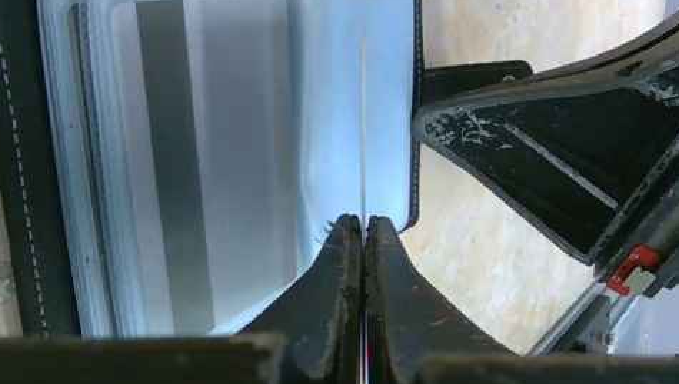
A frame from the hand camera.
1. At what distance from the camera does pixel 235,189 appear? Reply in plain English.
Roughly 0.172 metres from the viewpoint.
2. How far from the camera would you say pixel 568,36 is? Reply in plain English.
The camera is 0.367 metres from pixel 568,36.
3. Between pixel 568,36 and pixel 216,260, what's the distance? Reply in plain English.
I'd say 0.285 metres.
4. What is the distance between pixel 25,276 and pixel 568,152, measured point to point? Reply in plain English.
Estimated: 0.165 metres.
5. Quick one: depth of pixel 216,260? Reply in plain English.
About 0.172 metres from the camera.
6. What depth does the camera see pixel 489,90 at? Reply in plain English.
The depth is 0.215 metres.
